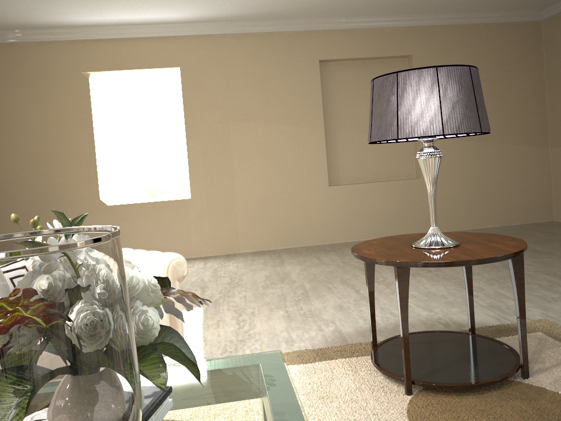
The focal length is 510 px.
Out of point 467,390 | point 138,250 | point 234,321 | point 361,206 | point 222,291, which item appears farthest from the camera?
point 361,206

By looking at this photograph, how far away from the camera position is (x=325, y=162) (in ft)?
17.7

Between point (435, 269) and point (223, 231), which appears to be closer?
point (435, 269)

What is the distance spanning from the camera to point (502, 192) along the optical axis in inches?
223

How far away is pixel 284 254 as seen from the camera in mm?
5012

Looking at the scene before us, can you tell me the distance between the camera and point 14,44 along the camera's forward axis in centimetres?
489

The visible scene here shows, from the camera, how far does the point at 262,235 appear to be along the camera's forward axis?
5354mm

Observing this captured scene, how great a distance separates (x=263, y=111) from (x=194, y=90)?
73cm

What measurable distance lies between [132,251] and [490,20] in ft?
16.1

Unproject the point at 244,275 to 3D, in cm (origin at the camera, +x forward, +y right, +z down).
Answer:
(423, -30, 53)

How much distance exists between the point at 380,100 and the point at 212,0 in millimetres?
3045

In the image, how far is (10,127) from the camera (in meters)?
4.95

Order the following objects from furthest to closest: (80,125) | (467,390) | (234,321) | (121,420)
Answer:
(80,125) → (234,321) → (467,390) → (121,420)

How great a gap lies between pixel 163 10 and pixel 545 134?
14.1 feet

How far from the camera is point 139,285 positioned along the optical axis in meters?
1.09

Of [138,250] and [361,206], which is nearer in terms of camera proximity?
[138,250]

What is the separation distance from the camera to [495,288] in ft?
10.6

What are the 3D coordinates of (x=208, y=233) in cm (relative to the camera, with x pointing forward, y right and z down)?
(528, -74, 24)

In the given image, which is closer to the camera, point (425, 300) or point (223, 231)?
point (425, 300)

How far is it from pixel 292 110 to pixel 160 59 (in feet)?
4.73

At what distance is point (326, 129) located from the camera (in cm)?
550

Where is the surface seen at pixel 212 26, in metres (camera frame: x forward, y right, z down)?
(5.09, -0.69, -1.87)

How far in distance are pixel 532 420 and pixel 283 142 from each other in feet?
13.1
